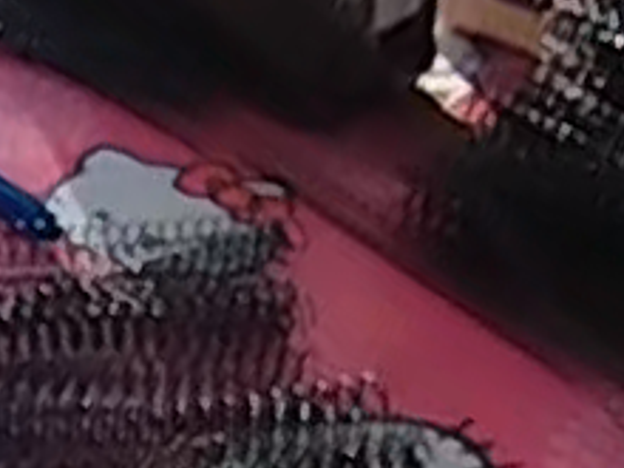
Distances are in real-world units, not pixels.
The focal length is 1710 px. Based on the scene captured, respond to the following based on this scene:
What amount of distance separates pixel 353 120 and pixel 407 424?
0.156 meters

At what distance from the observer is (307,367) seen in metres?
0.507

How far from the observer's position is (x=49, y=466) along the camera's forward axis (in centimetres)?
44.9

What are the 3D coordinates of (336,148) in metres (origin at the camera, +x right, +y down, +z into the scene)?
(0.008, -0.030, 0.608)

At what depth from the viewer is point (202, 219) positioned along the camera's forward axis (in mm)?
564

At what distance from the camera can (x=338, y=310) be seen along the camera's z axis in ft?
1.758

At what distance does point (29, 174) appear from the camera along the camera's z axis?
588mm

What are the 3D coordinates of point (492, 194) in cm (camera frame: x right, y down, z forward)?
(5.7, -1.3, 55.4)

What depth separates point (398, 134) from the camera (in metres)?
0.615

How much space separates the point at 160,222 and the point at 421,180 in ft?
0.290

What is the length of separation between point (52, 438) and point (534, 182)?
0.181 m

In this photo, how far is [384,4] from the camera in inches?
24.74

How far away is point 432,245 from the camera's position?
0.563m

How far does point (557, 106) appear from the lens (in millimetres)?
596

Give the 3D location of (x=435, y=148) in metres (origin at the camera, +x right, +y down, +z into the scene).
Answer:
(0.042, -0.029, 0.588)
